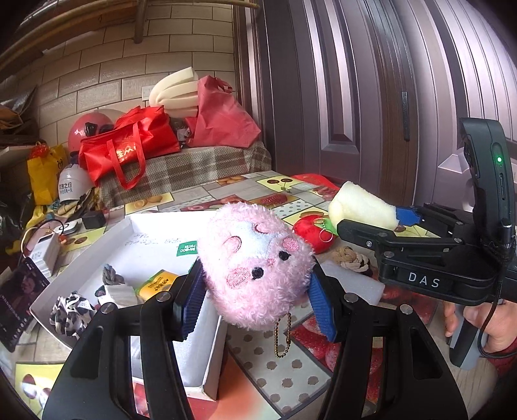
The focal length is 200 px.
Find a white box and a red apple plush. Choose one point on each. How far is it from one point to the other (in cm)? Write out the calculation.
White box: pixel (152, 238), depth ≈ 34.8 cm
Red apple plush: pixel (312, 231), depth ≈ 27.1 cm
Difference in the image plane ≈ 28.2 cm
Depth difference = 34.8 − 27.1 = 7.7 cm
Distance = √(difference in the image plane² + depth difference²) = √(28.2² + 7.7²) = 29.2 cm
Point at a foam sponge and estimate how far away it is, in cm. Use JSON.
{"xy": [362, 206], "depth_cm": 16.2}
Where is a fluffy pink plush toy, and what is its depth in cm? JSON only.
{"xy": [255, 264], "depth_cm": 8.7}
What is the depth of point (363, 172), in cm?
69.1
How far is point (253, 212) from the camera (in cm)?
11.1
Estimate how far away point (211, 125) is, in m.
0.719
